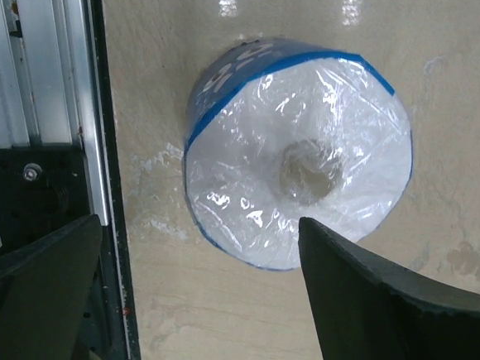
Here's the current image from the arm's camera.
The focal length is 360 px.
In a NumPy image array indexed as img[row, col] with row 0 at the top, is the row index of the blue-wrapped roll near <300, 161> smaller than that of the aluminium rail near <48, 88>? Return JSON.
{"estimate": "no"}

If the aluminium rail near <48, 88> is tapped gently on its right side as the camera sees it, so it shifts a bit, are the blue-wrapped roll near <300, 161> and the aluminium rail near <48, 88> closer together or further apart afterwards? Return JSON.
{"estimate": "further apart"}

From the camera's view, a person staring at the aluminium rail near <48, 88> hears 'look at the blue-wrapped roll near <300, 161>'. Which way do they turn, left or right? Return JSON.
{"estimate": "right"}

